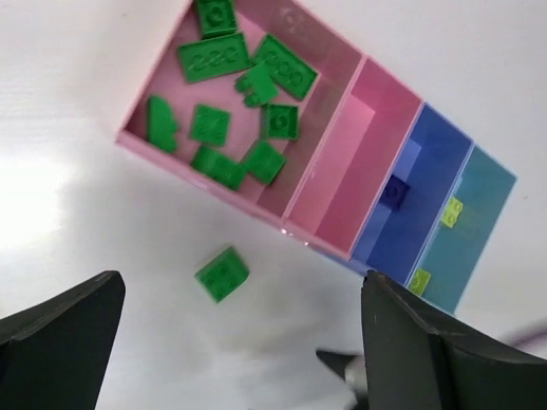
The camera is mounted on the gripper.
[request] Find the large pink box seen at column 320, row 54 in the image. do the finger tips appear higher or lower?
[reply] Lower.
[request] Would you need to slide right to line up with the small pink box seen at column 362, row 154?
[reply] Yes.
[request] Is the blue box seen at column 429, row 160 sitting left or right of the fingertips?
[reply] right
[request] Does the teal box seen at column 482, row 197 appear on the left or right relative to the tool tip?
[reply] right
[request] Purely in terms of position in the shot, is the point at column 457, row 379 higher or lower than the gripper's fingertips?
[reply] Lower.
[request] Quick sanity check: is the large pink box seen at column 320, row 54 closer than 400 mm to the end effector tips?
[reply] Yes.
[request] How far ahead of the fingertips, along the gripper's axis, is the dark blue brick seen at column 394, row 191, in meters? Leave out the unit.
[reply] 0.248
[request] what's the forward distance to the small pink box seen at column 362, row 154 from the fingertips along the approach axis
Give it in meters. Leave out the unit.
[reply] 0.258
